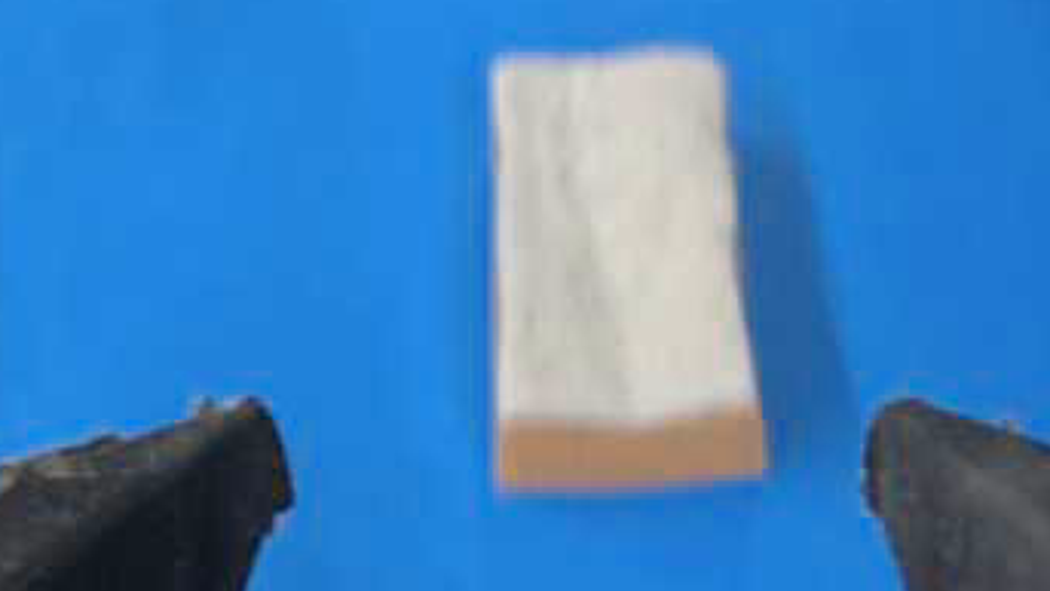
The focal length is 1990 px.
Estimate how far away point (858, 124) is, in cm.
49.0
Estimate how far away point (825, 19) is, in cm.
51.1
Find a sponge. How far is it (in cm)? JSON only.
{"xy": [626, 390], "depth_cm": 41.7}
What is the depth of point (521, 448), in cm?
41.9
